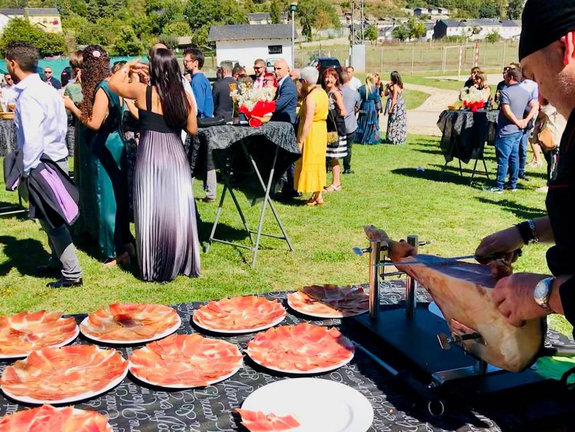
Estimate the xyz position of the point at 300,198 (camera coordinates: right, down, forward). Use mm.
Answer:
(209, -291, 8374)

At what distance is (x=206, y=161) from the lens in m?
5.23

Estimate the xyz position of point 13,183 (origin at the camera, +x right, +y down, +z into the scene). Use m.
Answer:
(-2.20, -0.26, 4.14)

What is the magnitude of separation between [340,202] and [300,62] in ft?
145

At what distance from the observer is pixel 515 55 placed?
151ft

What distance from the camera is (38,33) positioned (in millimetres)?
62522

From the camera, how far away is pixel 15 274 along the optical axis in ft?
17.2

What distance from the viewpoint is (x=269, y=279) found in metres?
5.04

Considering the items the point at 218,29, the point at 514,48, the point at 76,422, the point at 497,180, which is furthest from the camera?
the point at 218,29

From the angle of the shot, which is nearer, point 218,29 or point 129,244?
point 129,244

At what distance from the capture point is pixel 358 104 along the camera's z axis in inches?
452

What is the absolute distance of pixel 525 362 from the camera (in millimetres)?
1428

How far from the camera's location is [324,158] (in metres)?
7.53

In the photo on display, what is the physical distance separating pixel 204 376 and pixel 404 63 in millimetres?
48862

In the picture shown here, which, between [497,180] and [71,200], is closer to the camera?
[71,200]

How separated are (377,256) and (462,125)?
800 cm

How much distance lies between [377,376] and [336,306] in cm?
57

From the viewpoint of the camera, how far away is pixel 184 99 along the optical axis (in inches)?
175

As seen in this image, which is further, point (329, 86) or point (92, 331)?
point (329, 86)

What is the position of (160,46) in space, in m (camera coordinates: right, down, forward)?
(-1.08, -1.44, 4.39)

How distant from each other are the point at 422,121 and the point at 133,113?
1413cm

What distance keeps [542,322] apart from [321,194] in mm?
6650

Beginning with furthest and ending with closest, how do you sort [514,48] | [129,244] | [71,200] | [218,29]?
[218,29], [514,48], [129,244], [71,200]
